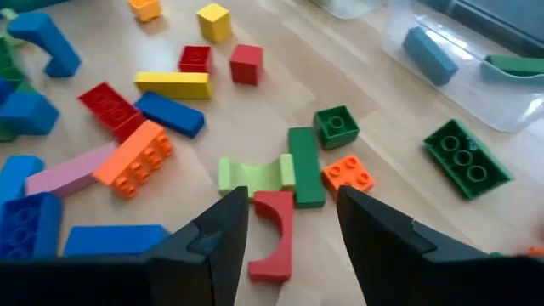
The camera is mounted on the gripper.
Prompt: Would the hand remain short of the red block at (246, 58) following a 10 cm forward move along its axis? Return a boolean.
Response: true

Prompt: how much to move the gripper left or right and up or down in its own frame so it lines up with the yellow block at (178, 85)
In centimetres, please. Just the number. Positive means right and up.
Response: -10.8, 2.2

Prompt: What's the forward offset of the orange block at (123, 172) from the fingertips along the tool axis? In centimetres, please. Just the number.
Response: 10.6

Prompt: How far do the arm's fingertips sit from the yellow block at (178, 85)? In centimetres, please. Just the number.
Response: 22.4

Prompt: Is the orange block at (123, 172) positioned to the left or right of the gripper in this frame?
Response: left

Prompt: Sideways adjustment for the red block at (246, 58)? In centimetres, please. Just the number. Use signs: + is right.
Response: -3.9

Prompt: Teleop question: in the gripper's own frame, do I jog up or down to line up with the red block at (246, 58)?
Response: up

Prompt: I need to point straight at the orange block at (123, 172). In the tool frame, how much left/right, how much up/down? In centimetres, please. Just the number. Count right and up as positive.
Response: -13.2, -3.6

